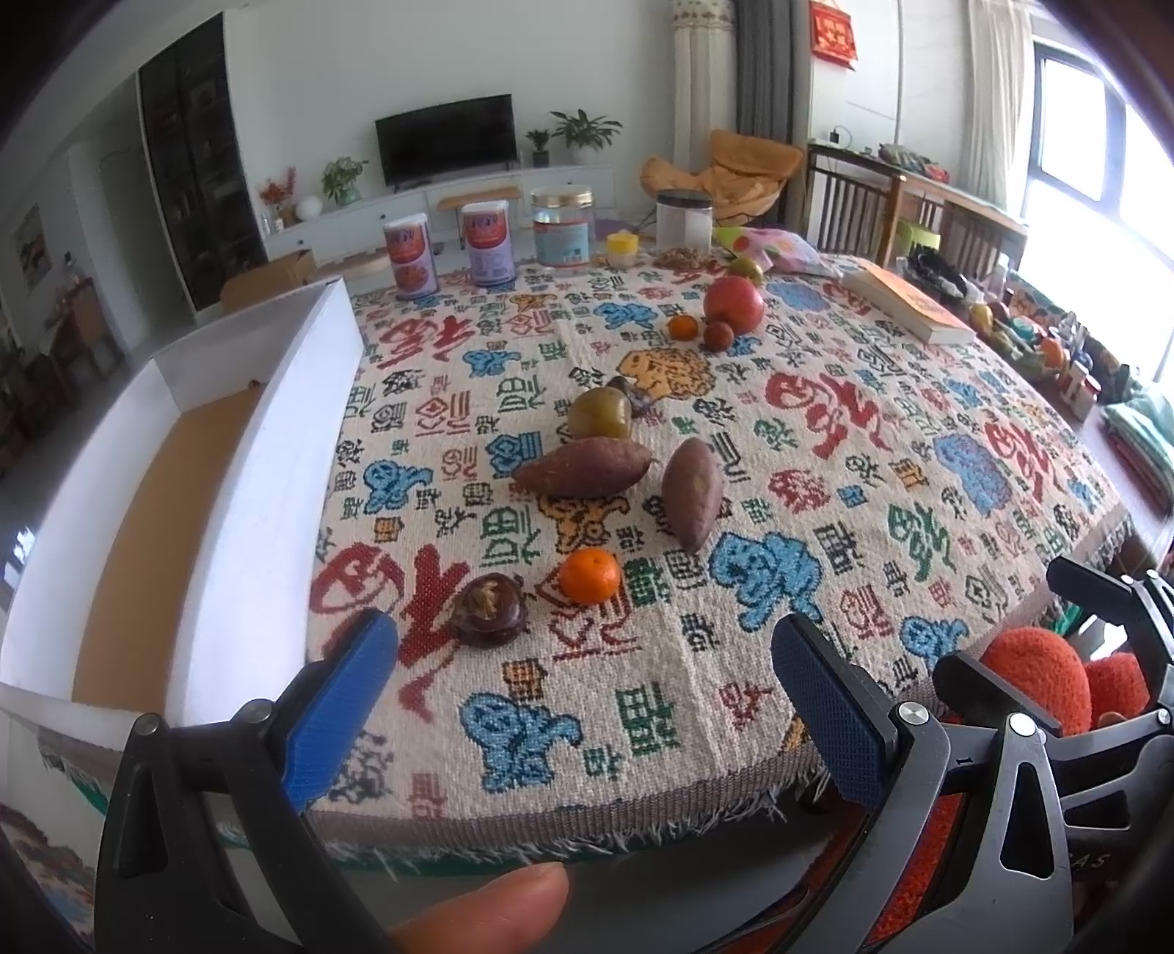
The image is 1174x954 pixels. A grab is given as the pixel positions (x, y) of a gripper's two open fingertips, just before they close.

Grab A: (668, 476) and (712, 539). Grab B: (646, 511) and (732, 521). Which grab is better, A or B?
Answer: B

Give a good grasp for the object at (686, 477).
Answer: [[644, 503], [734, 509]]

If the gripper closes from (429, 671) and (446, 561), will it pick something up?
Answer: No

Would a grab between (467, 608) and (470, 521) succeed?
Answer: No

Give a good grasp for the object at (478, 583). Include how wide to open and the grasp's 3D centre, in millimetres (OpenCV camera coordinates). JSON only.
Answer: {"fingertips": [[440, 637], [542, 592]], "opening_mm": 64, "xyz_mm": [-51, 73, 245]}

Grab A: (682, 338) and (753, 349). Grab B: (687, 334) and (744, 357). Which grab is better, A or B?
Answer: A

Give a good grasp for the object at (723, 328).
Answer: [[698, 339], [737, 349]]

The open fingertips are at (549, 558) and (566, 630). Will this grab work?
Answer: No

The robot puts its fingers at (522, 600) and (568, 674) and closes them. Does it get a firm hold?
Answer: No

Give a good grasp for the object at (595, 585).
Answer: [[533, 580], [647, 578]]

